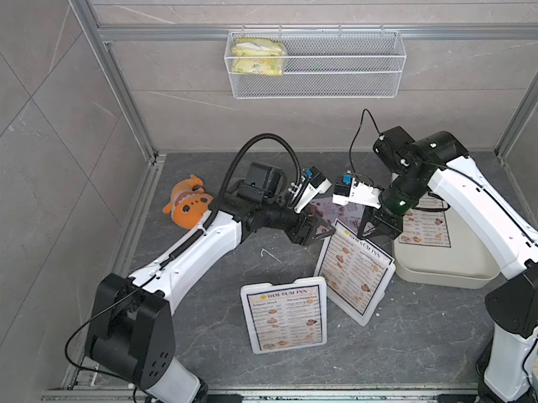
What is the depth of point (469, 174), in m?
0.548
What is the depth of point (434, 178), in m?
0.566
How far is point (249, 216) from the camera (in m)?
0.613
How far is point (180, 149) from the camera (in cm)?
125.4
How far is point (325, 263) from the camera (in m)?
0.870
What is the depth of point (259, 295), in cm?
71.7
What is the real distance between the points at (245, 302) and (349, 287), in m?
0.251
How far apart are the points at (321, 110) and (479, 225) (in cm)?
70.9
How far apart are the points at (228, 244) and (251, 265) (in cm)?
41.8
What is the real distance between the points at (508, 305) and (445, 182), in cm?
18.8
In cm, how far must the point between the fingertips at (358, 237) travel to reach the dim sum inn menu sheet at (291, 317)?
21.9
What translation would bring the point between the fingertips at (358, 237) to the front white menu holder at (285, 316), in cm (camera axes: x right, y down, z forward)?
-15.3, 16.6, 0.6
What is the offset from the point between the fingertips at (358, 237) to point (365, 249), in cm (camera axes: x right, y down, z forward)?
1.4, 2.6, 0.3
